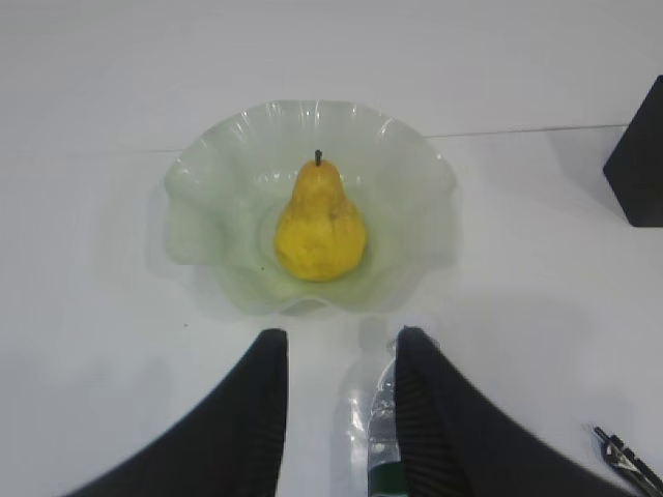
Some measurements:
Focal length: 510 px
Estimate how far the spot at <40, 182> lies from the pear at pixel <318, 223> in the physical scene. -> 274mm
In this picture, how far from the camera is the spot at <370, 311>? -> 377mm
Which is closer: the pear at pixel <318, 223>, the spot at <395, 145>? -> the pear at pixel <318, 223>
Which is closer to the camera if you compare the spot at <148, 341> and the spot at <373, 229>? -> the spot at <148, 341>
